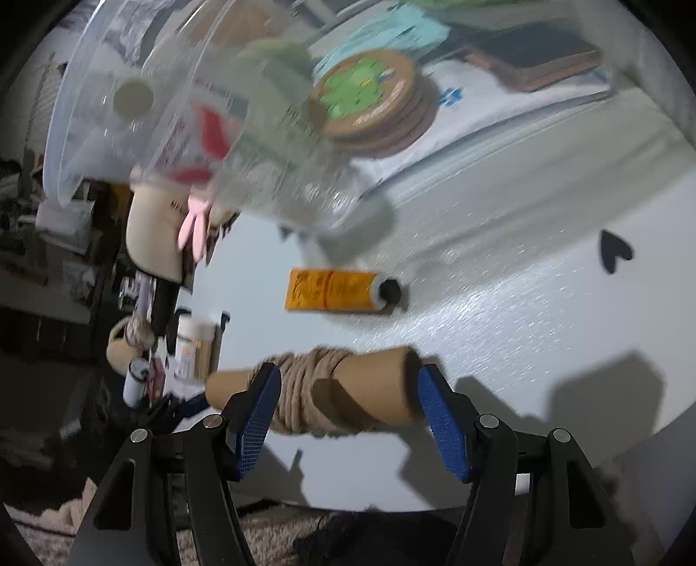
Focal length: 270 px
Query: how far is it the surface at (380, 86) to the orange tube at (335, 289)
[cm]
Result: I'd say 14.7 cm.
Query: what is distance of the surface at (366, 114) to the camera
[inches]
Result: 5.9 in, roughly.
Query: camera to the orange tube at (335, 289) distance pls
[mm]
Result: It's roughly 174 mm from the lens.
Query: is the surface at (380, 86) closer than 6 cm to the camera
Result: Nope.
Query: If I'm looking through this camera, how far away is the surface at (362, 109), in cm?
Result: 15.1 cm from the camera.
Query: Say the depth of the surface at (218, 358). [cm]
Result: It's about 27.0 cm away.
